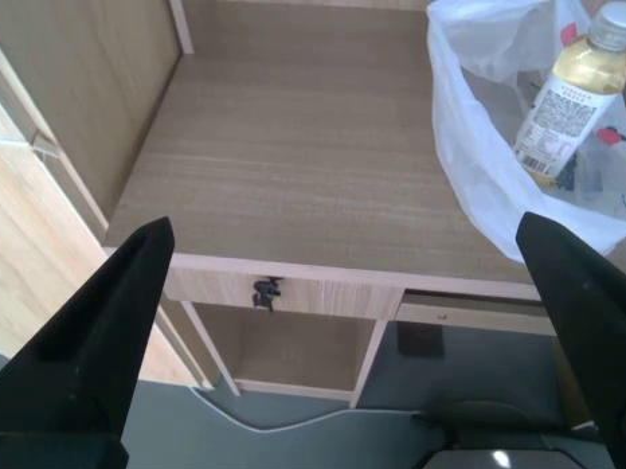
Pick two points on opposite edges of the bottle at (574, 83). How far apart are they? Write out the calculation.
True size ≈ 6.2 cm
Opposite edges: (552, 67), (607, 108)
Size in the image = sqrt((607 - 552)^2 + (108 - 67)^2) = 69 px
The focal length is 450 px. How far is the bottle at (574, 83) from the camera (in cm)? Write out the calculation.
Distance = focal length * true size / size in the image = 450 * 6.2 / 69 = 40.4 cm
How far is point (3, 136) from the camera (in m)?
0.370
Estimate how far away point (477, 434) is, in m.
1.040
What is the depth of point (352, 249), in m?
0.448
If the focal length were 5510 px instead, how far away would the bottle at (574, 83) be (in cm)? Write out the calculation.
Distance = focal length * true size / size in the image = 5510 * 6.2 / 69 = 495.1 cm
